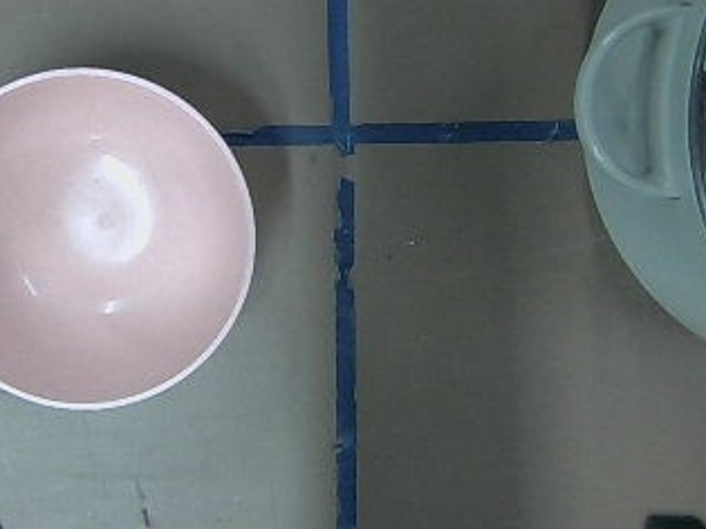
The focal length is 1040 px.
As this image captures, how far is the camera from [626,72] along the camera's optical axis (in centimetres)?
41.3

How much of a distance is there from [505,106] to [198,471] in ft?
0.787

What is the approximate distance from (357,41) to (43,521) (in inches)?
11.44

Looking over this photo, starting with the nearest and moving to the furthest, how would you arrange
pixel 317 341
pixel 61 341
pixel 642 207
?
pixel 642 207 → pixel 61 341 → pixel 317 341

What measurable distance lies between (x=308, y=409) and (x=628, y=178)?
0.685ft

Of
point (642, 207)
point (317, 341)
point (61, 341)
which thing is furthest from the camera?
point (317, 341)

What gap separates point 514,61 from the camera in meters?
0.515

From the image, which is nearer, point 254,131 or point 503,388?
point 254,131

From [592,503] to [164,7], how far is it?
33.0cm

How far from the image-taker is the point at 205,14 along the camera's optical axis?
19.59 inches

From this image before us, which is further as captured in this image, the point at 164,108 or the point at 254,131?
the point at 254,131

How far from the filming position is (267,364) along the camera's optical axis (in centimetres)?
52.8

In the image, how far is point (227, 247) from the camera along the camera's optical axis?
478 millimetres

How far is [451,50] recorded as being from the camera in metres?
0.512

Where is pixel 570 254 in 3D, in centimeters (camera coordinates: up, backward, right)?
(0.6, -53.4, 10.7)

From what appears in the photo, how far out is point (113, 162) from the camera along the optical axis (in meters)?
0.495

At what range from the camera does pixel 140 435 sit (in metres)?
0.528

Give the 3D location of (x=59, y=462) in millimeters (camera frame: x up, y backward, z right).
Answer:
(-101, -526, -149)

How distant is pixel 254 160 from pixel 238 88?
0.036 m

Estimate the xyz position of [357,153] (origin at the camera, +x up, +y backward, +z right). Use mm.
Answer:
(55, -515, 2)

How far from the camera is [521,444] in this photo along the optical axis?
54.7 cm

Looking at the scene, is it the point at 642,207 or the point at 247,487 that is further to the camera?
the point at 247,487

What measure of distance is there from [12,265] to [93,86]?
0.107 metres
